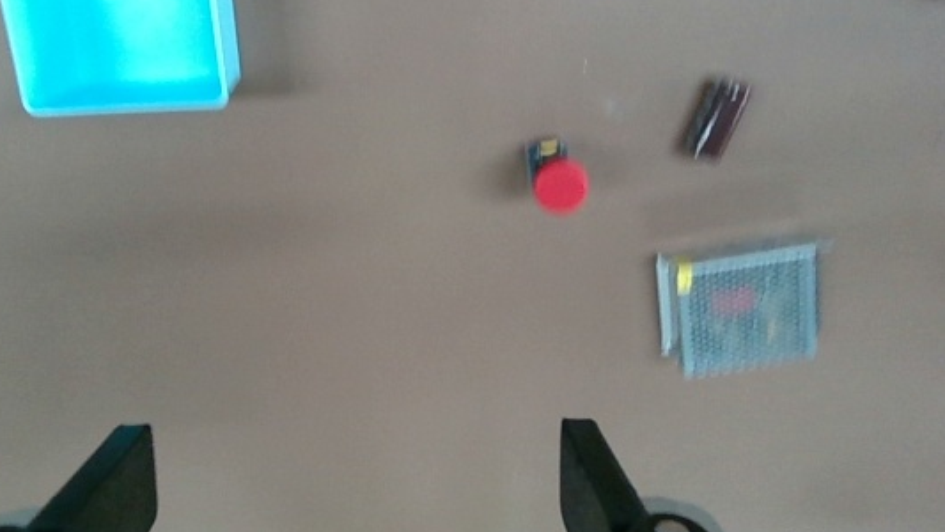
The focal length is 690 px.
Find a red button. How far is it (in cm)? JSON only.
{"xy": [562, 179], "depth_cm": 49.0}
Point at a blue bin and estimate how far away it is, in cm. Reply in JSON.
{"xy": [121, 27], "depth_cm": 53.3}
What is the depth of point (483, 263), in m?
0.585
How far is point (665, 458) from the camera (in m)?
0.638
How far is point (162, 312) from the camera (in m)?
0.601
